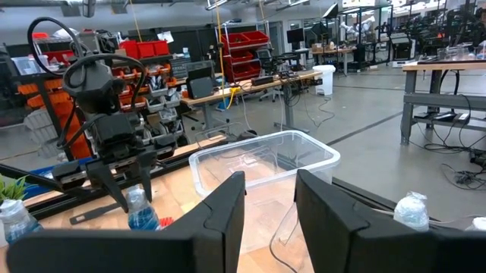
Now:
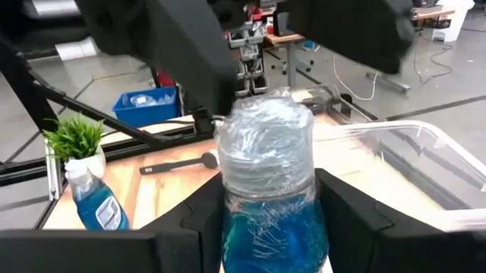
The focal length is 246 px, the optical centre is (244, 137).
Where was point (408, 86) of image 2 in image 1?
[307, 129]
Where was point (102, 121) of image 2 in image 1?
[24, 178]
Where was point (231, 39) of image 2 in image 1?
[150, 104]
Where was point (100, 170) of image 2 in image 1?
hidden
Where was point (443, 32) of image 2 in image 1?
[322, 89]
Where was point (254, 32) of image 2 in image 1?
[170, 97]
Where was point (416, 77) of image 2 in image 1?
[311, 123]
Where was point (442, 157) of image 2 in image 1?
[306, 147]
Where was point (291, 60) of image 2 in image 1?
[209, 120]
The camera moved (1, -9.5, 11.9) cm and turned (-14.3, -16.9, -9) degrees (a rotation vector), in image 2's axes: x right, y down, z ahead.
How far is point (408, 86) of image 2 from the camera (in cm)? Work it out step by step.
Same point in image 1: (307, 129)
Lens distortion: small
Corrected for the turn = (307, 129) rotated by (14.3, 16.9, 9) degrees = (404, 78)
Disparity in y = 78 - 86 = -8 px, too small to triangulate
Depth by eye ≈ 267.3 cm
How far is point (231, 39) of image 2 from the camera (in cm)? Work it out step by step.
Same point in image 1: (150, 104)
Lens distortion: small
Corrected for the turn = (150, 104) rotated by (14.3, 16.9, 9) degrees = (234, 33)
Disparity in y = 33 - 39 = -6 px, too small to triangulate
Depth by eye ≈ 209.9 cm
